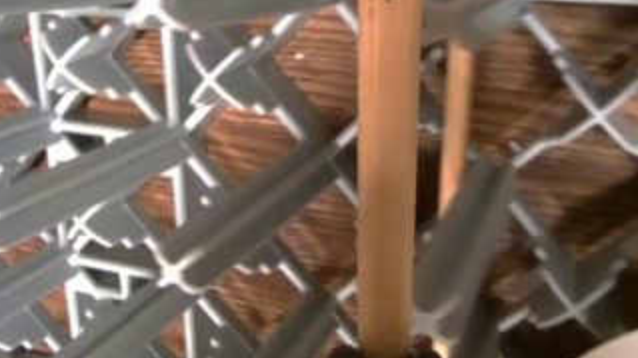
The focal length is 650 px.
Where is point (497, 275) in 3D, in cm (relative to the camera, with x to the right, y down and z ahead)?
(5.6, 3.0, 20.0)

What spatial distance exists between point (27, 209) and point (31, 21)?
0.100m

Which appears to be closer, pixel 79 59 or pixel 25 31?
pixel 79 59

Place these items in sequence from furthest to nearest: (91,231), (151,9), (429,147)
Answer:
1. (91,231)
2. (429,147)
3. (151,9)

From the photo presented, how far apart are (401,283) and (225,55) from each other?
126 millimetres

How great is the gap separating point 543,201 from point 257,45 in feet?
0.313

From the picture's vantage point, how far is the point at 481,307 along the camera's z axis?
20.3cm

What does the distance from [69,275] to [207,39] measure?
0.114 metres

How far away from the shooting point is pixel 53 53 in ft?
0.689

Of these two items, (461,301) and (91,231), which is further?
(91,231)

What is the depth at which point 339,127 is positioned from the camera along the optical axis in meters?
0.201

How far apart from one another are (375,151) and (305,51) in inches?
4.68

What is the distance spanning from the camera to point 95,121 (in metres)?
0.231

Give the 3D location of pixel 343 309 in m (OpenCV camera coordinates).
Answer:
(0.009, 0.043, 0.217)

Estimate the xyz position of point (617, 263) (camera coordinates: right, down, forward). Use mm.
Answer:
(80, 23, 169)

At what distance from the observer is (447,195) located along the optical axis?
17.8 cm

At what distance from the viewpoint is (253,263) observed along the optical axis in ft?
0.690

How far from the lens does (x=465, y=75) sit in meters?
0.165

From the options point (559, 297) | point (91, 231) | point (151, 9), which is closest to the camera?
point (151, 9)

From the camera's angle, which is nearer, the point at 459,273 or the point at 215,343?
the point at 459,273

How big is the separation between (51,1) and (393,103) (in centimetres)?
11.1

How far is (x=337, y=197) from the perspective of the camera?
0.690 ft

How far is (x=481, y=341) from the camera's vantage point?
0.194 metres
